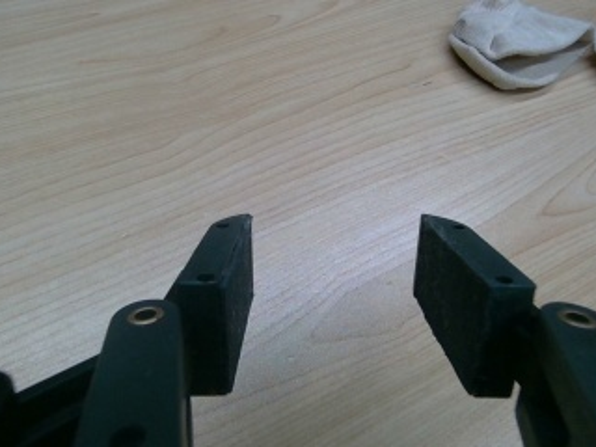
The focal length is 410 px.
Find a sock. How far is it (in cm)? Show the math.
Location: (518, 43)
Endpoints: (454, 26), (571, 64)
Size in pixels = sqrt((571 - 454)^2 + (64 - 26)^2) = 123 px
Real size ≈ 7.9 cm
Distance = focal length * real size / size in pixels = 410 * 7.9 / 123 = 26.3 cm
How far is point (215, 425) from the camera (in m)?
0.137
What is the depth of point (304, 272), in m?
0.172
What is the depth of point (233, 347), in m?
0.081
